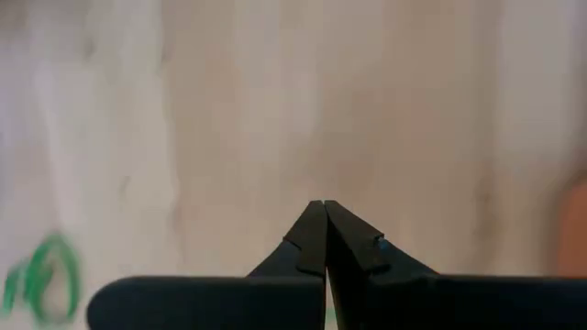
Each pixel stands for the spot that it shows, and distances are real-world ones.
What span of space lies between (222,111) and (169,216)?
3.10 inches

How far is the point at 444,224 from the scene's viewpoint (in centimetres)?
17.4

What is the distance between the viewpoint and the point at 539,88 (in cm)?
15.8

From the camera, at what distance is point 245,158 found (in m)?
0.185

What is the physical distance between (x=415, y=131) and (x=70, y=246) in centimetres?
24.5

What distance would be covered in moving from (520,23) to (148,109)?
220 millimetres

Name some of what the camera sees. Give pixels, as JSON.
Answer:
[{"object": "green rubber band", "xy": [41, 275]}]

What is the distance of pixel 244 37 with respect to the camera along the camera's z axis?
0.577 feet

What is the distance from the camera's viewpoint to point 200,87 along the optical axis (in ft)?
0.600

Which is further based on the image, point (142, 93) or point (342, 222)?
point (142, 93)

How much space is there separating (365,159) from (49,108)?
0.212m

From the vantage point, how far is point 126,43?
18.6cm

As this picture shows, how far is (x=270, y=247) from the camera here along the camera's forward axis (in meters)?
0.190

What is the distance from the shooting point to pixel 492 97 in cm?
16.2

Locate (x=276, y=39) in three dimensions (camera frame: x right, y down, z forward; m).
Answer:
(-0.011, -0.075, 0.174)

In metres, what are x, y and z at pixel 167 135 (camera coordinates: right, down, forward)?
(-0.082, -0.021, 0.190)

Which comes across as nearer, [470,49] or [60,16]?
[470,49]

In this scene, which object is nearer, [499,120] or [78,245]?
[499,120]
